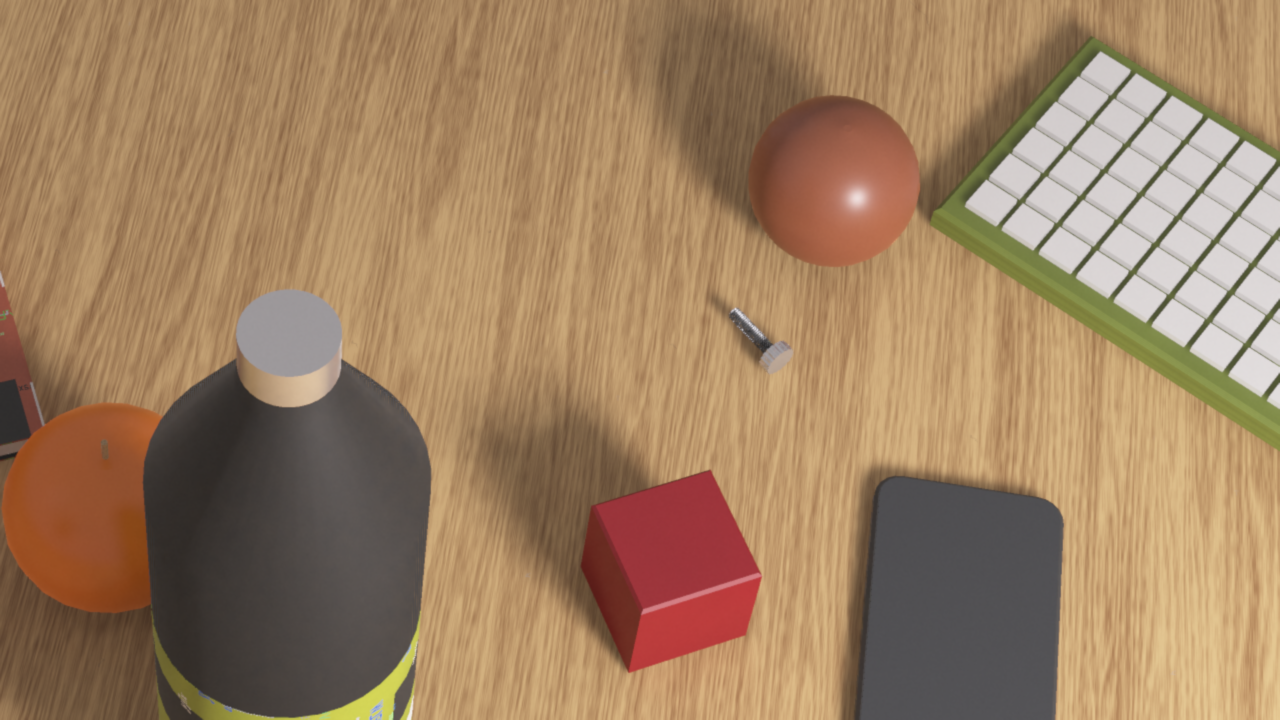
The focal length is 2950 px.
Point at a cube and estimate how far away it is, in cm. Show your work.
Location: (670, 570)
Opposite edges: (644, 489), (696, 650)
Apparent span = sqrt((696 - 644)^2 + (650 - 489)^2) = 169 px
True span ≈ 6.7 cm
Depth = focal length * true span / apparent span = 2950 * 6.7 / 169 = 117.0 cm
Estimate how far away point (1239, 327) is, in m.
1.242
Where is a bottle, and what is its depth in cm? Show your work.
Location: (286, 531)
Opposite edges: (144, 504), (429, 504)
Apparent span = 429 - 144 = 285 px
True span ≈ 8.6 cm
Depth = focal length * true span / apparent span = 2950 * 8.6 / 285 = 89.0 cm
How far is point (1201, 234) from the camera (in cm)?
126.7
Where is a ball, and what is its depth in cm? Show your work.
Location: (834, 181)
Opposite edges: (751, 160), (916, 201)
Apparent span = sqrt((916 - 751)^2 + (201 - 160)^2) = 170 px
True span ≈ 7.0 cm
Depth = focal length * true span / apparent span = 2950 * 7.0 / 170 = 121.5 cm
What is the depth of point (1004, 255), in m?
1.256
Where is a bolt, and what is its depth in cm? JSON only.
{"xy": [769, 351], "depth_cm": 121.4}
